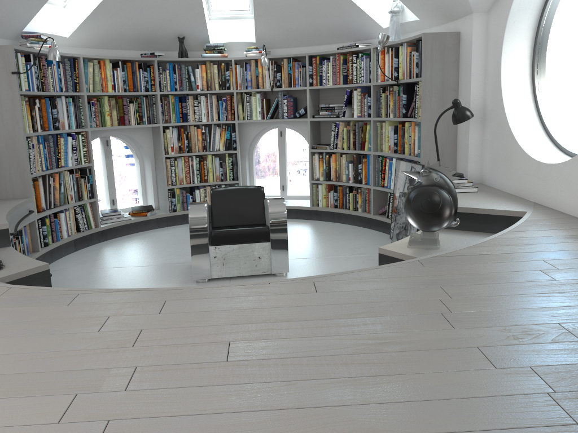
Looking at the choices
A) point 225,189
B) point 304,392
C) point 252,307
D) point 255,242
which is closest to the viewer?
point 304,392

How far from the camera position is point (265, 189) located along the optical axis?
3025 centimetres

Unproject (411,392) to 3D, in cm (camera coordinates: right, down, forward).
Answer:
(32, 51, 133)

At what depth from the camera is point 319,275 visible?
7.40ft

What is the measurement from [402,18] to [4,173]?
13.8 feet

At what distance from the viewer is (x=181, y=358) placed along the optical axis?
1556mm

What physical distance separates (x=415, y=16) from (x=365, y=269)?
11.9ft

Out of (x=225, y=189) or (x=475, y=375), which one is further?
(x=225, y=189)

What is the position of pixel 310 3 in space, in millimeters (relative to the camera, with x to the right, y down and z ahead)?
(236, -2211, 5569)

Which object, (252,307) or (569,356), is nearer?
(569,356)

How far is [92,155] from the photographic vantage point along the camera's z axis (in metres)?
5.47

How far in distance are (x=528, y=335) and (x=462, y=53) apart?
351 centimetres

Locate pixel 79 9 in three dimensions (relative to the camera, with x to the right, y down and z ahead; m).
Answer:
(-2.19, -2.02, 5.24)

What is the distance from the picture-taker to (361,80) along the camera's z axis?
5.59 meters

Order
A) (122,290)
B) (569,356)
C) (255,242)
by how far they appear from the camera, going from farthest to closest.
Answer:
1. (255,242)
2. (122,290)
3. (569,356)

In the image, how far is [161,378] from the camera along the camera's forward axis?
144cm

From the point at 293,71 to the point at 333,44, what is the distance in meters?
0.60

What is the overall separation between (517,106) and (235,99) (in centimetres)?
340

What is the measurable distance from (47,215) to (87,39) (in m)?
2.04

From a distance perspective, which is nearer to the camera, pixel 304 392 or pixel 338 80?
pixel 304 392

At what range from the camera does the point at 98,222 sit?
561cm

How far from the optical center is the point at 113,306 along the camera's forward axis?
1.98 metres

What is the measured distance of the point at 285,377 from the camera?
143 cm
